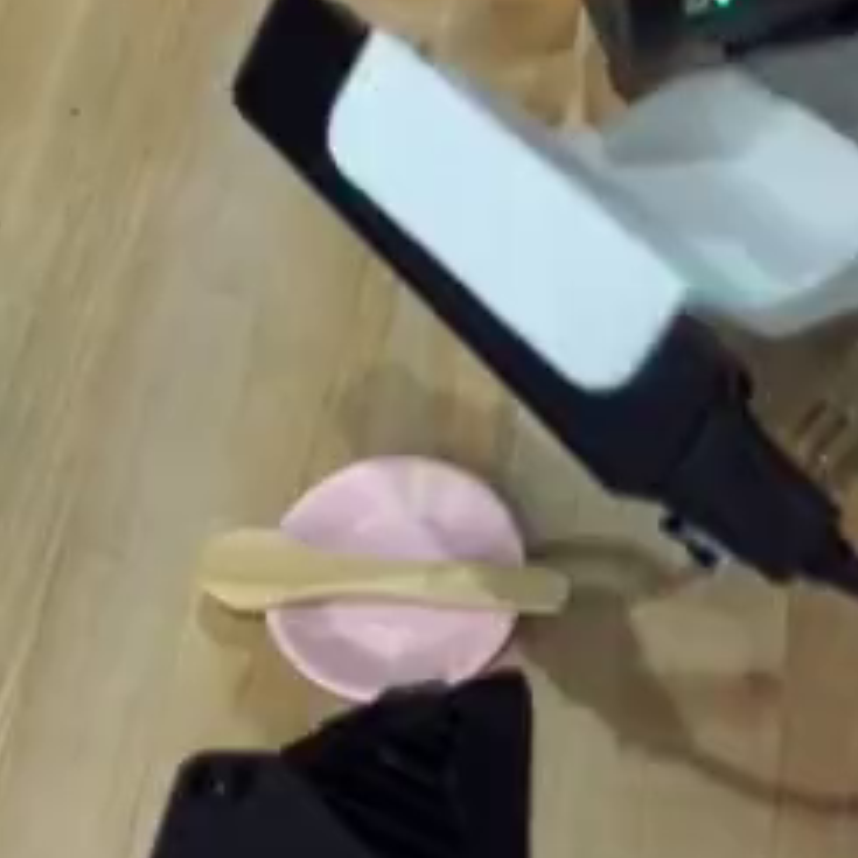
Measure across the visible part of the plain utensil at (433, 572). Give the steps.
True size ≈ 10.8 cm
Edge pixels: (197, 572), (562, 572)
Size in pixels = 562 - 197 = 365 px
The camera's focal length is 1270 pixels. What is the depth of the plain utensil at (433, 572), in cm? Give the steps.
Distance = focal length × true size / size in pixels = 1270 × 10.8 / 365 = 37.6 cm
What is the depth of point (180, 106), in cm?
46.5
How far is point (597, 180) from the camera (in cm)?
21.7
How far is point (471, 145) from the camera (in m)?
0.209
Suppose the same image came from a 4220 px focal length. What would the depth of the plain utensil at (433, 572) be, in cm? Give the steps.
Distance = focal length × true size / size in pixels = 4220 × 10.8 / 365 = 124.9 cm
